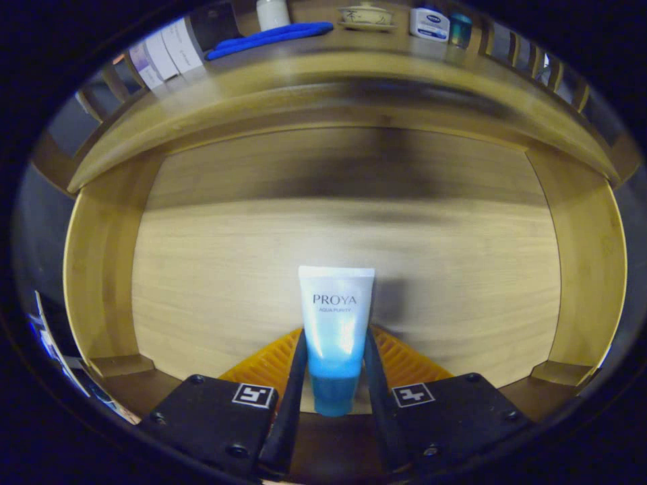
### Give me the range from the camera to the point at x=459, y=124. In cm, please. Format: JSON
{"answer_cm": 15.6}

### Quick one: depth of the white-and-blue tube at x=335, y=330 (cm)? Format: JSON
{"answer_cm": 11.9}

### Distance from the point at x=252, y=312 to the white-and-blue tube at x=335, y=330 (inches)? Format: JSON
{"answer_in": 2.9}

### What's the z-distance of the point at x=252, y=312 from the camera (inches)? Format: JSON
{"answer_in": 6.2}

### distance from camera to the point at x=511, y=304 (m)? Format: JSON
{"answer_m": 0.129}

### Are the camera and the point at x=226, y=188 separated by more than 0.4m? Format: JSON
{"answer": false}

